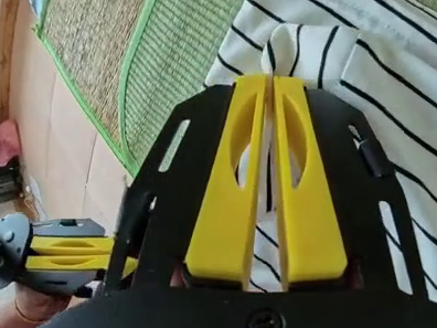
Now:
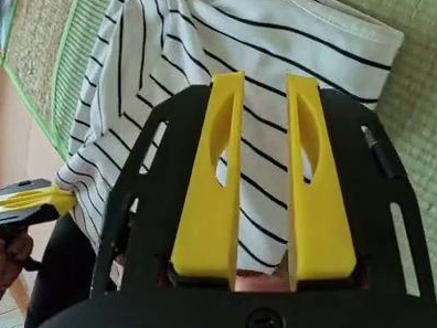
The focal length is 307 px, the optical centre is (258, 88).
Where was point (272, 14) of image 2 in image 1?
out of view
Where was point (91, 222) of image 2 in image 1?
hidden
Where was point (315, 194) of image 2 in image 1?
moved
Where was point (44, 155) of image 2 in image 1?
[70, 103]
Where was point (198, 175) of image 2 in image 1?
moved
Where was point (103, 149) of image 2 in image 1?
hidden
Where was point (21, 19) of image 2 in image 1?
out of view
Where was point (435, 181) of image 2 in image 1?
out of view
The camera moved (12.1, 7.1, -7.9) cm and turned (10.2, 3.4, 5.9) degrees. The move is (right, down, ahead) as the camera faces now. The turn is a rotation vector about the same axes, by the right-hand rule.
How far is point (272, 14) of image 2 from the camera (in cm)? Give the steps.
Same point in image 1: out of view, so can't triangulate
Depth by eye ≈ 18.8 cm
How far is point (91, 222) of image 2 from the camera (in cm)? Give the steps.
Same point in image 1: hidden, so can't triangulate
Depth by eye ≈ 27.2 cm
